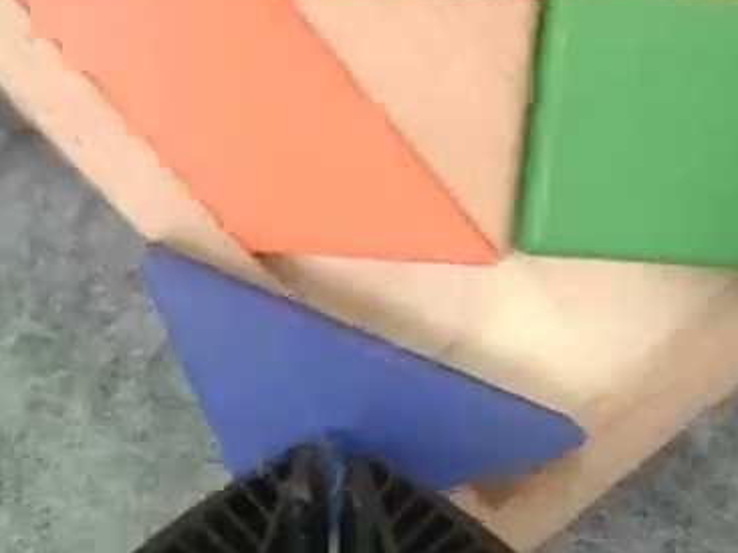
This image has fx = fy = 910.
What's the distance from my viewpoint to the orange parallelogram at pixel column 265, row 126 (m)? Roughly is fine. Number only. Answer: 0.12
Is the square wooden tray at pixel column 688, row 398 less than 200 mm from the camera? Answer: yes
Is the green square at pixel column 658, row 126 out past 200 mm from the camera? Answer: no
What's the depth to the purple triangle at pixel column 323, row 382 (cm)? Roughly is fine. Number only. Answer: 12
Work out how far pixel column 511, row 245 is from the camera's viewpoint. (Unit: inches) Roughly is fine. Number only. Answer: 5
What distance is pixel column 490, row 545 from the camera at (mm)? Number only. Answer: 104
